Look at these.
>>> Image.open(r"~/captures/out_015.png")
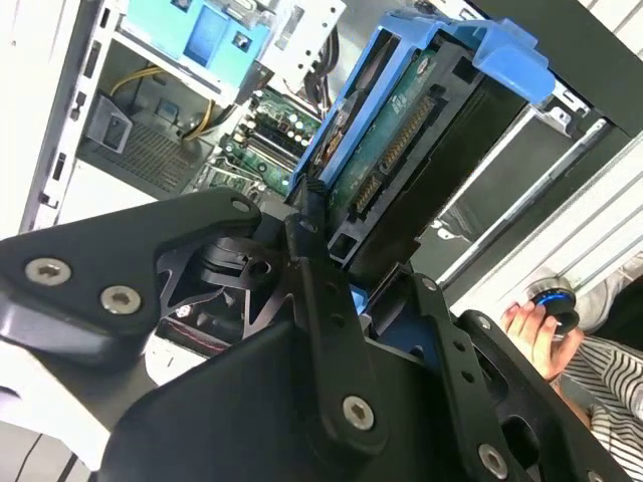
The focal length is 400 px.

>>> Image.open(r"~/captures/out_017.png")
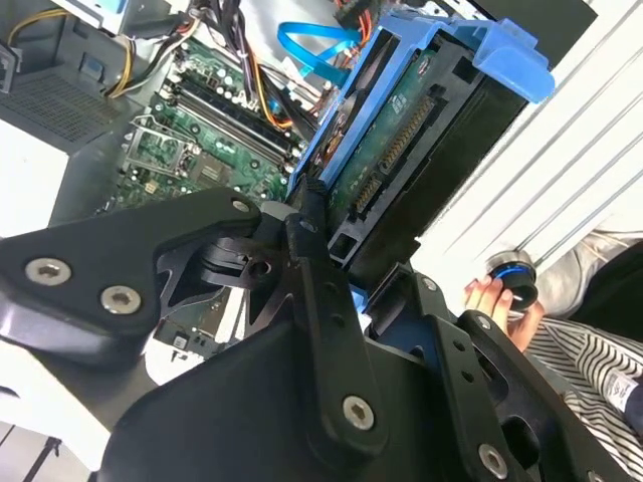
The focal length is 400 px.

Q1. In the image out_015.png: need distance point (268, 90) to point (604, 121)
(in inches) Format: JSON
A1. {"answer_in": 11.9}

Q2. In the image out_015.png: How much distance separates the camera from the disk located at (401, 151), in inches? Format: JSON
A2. {"answer_in": 4.4}

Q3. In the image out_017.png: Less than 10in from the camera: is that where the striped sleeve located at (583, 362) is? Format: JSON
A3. {"answer": false}

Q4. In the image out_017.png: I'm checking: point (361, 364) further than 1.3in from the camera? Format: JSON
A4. {"answer": true}

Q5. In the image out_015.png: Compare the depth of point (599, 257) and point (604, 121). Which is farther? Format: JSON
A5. {"answer": "point (599, 257)"}

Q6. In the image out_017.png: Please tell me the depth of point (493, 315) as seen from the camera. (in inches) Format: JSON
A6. {"answer_in": 19.9}

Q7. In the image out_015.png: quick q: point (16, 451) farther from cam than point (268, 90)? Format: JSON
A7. {"answer": true}

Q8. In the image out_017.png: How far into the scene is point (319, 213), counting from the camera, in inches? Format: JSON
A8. {"answer_in": 5.4}

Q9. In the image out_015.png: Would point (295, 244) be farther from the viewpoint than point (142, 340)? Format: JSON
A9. {"answer": true}

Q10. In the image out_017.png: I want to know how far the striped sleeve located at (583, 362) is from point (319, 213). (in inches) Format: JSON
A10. {"answer_in": 31.0}

